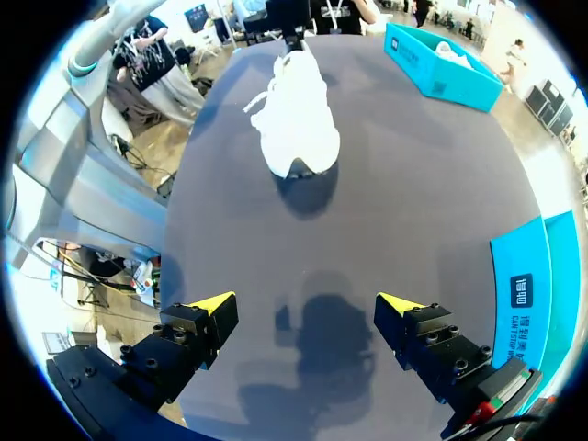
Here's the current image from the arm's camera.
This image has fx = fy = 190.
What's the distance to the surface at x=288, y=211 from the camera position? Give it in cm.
30.5
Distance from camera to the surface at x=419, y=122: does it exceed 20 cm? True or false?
true
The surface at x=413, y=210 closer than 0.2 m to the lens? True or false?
false
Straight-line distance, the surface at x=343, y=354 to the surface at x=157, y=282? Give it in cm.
98.5
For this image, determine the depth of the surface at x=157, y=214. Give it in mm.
571
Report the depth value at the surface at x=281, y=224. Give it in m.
0.299
